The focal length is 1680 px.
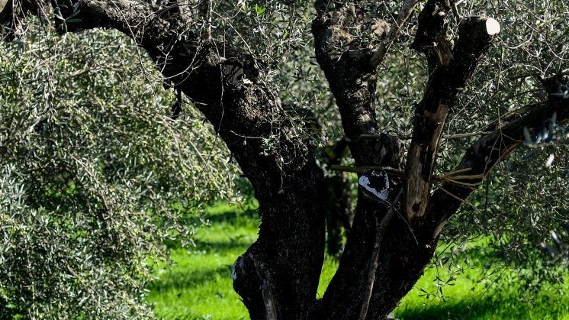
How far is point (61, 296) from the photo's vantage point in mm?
16520

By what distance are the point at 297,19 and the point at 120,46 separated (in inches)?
173

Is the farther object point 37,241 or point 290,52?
point 37,241

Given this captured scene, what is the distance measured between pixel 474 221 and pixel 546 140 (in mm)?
5667

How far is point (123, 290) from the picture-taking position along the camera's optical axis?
57.2 feet

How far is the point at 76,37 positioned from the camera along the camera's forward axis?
15.5m

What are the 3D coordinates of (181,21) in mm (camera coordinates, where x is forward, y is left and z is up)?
(10713, 653, 884)

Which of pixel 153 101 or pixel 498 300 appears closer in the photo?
pixel 153 101

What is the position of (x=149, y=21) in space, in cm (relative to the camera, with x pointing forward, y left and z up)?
(1060, 85, 87)

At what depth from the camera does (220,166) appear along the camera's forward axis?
1739 centimetres

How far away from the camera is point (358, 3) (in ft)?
38.2

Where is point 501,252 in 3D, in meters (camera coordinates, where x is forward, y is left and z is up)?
(11.72, -1.52, -0.64)

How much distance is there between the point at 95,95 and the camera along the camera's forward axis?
635 inches

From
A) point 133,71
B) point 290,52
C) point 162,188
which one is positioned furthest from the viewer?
point 162,188

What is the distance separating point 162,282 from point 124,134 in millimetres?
8131

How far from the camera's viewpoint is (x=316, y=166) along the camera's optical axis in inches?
433

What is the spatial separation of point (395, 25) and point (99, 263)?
24.8 ft

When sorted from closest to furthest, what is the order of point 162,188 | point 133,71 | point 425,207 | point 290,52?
point 425,207
point 290,52
point 133,71
point 162,188

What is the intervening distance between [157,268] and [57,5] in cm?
1540

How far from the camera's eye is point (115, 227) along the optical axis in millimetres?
16663

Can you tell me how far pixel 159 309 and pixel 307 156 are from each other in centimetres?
1071

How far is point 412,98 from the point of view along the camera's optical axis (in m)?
12.1

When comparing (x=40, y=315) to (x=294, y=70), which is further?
(x=40, y=315)
